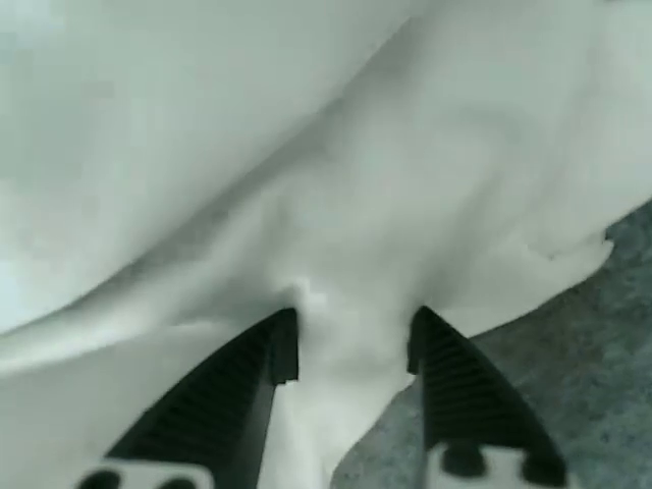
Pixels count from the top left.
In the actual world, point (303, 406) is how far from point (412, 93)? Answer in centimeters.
12.2 cm
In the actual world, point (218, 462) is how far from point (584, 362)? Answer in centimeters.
11.7 cm
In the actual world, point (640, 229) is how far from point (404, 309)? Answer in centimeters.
7.3 cm
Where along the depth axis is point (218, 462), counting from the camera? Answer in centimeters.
10.4 cm
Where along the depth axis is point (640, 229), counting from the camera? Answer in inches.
4.9 in
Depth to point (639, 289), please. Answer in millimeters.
134 mm
